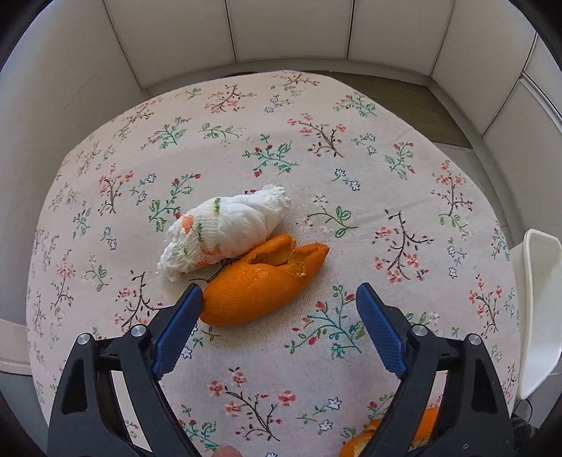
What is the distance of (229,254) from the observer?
123 millimetres

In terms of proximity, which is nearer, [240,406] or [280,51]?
[240,406]

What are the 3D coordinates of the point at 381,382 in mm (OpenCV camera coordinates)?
(66, 99, 104)

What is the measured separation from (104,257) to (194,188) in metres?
0.102

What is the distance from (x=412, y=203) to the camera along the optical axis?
6.01 inches

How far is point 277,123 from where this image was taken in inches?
7.12

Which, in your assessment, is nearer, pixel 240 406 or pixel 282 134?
pixel 240 406

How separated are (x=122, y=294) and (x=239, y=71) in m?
0.830

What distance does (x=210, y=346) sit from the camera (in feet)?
0.390

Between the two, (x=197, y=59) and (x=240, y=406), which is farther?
(x=197, y=59)

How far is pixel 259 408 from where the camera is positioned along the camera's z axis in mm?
102

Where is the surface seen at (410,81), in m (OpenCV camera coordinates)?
(0.570, -0.653, 0.654)

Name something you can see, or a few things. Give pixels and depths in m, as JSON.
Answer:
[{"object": "crumpled tissue", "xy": [224, 229], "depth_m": 0.114}, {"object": "floral tablecloth", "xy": [316, 148], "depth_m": 0.170}, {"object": "orange peel", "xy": [260, 285], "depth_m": 0.113}, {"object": "floral-clothed table", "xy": [316, 168], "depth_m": 0.162}]

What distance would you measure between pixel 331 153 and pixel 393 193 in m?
0.061

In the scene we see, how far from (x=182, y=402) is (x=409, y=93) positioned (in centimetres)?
103.0

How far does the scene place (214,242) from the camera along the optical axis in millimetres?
116

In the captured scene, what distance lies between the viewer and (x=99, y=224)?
0.482 ft

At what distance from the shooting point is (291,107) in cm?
19.3
